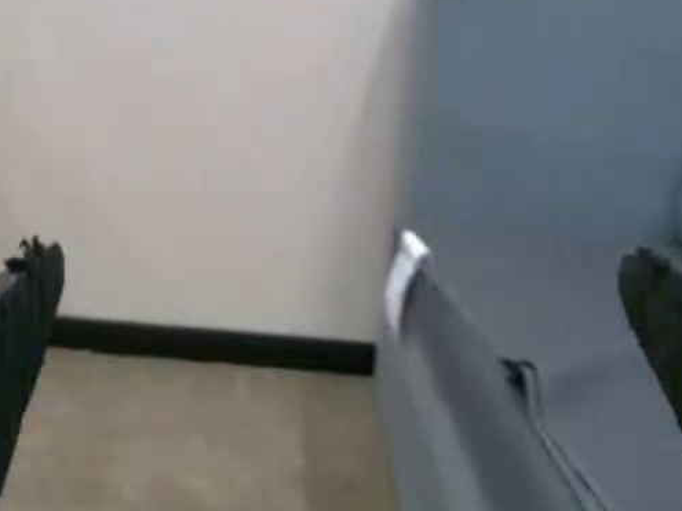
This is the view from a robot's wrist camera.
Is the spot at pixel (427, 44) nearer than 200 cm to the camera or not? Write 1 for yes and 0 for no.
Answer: 1
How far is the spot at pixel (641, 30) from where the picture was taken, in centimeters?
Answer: Roughly 99.0 cm from the viewpoint.
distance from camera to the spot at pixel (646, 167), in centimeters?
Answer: Roughly 101.2 cm.
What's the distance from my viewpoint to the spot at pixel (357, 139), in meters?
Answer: Looks like 1.158 m.
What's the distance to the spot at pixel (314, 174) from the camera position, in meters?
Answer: Looks like 1.164 m.
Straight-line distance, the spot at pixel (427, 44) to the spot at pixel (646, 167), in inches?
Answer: My estimate is 13.6 in.
